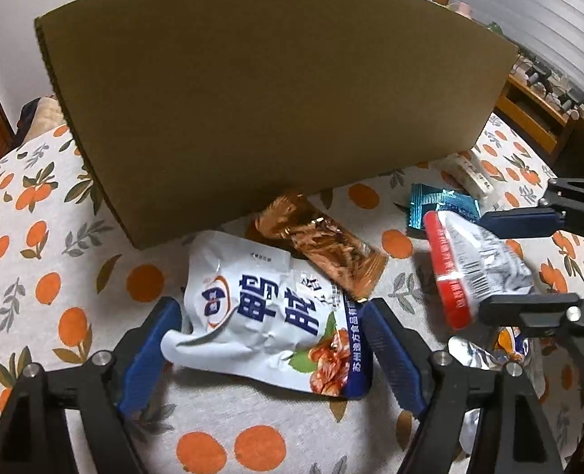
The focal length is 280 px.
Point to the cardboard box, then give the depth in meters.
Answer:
(276, 109), 0.102 meters

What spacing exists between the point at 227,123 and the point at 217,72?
0.073ft

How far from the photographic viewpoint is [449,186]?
7.42 inches

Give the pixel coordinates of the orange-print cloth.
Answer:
(28, 253)

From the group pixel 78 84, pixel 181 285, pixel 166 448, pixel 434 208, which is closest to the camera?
pixel 78 84

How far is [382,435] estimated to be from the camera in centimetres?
9.1

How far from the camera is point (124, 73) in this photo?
6.2cm

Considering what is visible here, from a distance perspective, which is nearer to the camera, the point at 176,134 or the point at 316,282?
the point at 176,134

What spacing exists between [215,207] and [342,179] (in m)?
0.079

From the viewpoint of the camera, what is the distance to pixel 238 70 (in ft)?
0.263

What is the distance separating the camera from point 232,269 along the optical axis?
10.6cm

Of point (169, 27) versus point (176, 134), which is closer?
point (169, 27)

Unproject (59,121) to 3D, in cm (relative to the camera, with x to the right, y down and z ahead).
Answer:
(-26.1, -13.0, 20.8)

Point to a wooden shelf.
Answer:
[545,117]

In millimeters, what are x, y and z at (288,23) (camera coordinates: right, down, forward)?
(0, -71, 72)

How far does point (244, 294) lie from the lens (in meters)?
0.100

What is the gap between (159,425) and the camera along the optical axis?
0.084 m

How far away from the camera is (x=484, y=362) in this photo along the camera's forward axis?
0.314 ft

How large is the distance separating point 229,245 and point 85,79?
8.5 centimetres

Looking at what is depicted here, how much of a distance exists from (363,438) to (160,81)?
0.154 m
